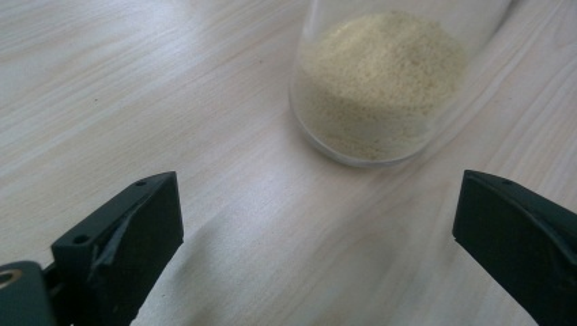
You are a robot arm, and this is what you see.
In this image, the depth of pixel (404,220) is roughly 14.4 centimeters.
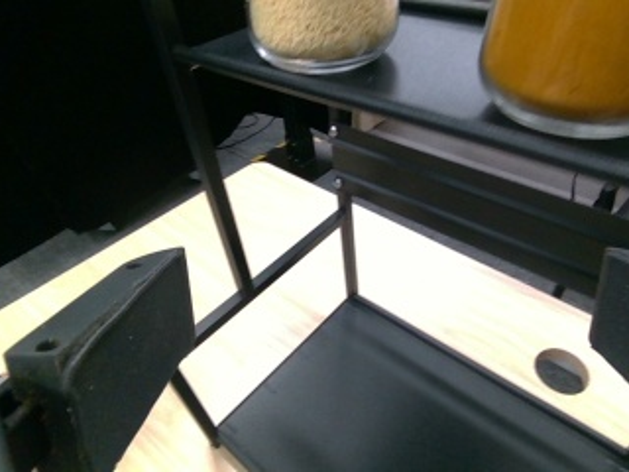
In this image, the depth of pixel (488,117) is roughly 12.9 centimeters.
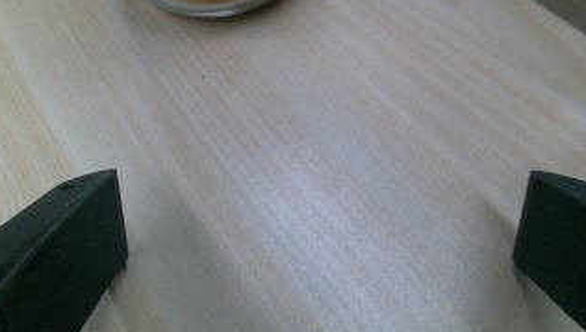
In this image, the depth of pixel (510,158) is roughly 14.9 centimeters.
